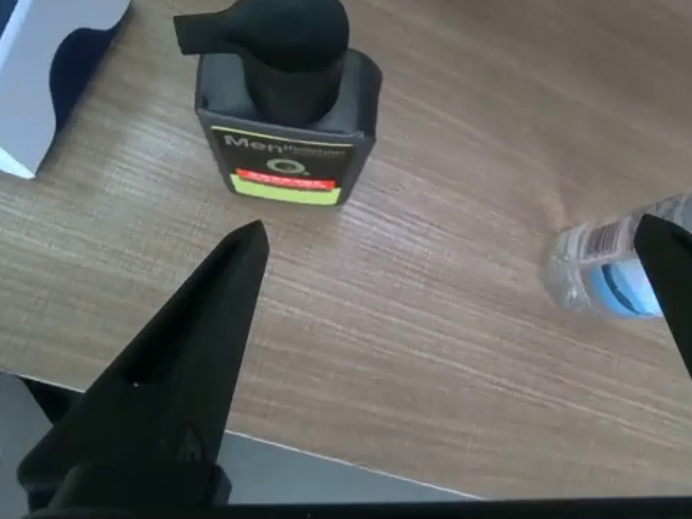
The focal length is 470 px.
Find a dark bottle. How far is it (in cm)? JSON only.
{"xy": [287, 85], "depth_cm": 13.9}
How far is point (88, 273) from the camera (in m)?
0.228
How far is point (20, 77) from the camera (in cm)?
19.1
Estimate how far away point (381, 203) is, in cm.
27.2
